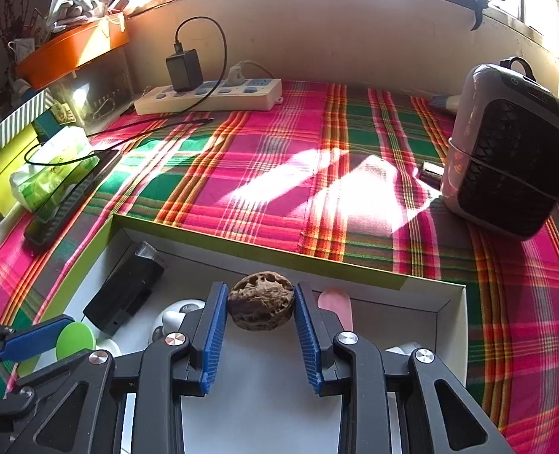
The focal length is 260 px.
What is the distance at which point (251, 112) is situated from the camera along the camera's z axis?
1.070ft

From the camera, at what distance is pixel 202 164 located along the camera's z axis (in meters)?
0.252

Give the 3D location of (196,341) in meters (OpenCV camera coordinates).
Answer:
(-0.027, 0.038, 0.076)

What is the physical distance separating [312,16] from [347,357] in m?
0.462

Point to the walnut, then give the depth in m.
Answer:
(260, 306), 0.109 m

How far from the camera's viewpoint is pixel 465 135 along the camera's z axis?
0.473 ft

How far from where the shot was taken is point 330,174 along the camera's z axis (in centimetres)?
23.2

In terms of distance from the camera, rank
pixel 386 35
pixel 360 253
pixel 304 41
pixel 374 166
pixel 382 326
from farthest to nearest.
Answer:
1. pixel 304 41
2. pixel 386 35
3. pixel 374 166
4. pixel 360 253
5. pixel 382 326

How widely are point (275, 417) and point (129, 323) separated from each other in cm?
11.0

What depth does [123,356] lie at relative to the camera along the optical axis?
0.223 ft

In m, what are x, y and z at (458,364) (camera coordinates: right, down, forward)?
(0.089, 0.066, 0.091)

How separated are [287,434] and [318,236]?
0.435 feet

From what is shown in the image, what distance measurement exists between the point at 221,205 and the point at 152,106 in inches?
11.33

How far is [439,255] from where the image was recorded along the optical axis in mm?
168

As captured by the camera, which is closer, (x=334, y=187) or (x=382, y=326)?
(x=382, y=326)

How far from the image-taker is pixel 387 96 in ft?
1.184

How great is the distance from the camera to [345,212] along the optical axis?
0.658ft

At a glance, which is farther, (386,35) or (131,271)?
(386,35)
